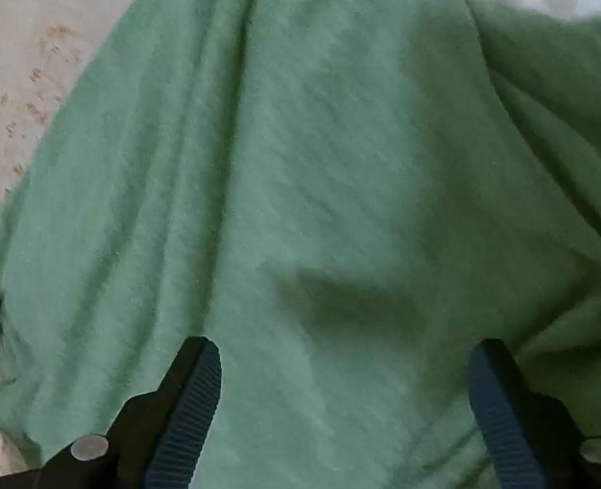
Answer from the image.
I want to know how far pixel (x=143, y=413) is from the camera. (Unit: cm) ~7.7 cm.
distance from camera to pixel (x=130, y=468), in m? ~0.065 m.
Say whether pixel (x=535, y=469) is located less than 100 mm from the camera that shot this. Yep.
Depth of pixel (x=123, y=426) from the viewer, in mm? ~74 mm.
